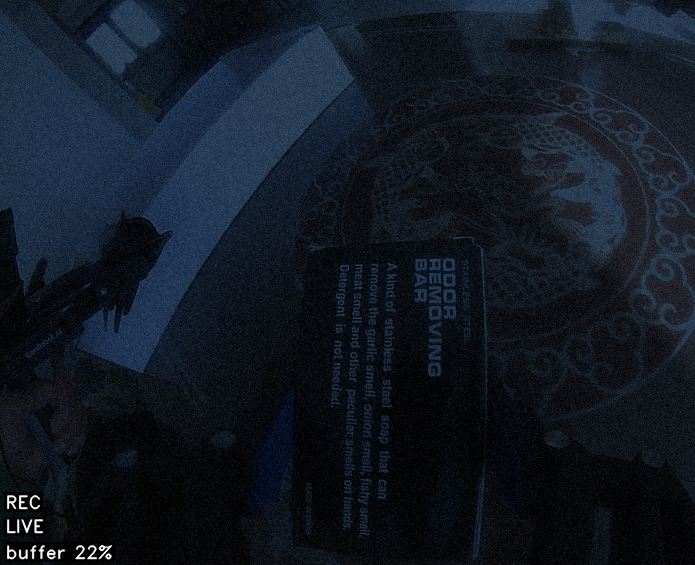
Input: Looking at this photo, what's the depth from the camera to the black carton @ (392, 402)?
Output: Roughly 3.9 in
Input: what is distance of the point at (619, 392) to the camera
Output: Roughly 5.7 in
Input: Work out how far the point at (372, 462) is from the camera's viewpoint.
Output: Roughly 3.7 in
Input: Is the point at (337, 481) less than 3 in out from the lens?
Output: No
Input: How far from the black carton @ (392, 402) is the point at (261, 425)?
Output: Roughly 1.5 in
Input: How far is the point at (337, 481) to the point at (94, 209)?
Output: Roughly 91.2 in
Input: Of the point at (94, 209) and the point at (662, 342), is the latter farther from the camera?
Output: No
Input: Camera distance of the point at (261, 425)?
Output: Roughly 3.4 in
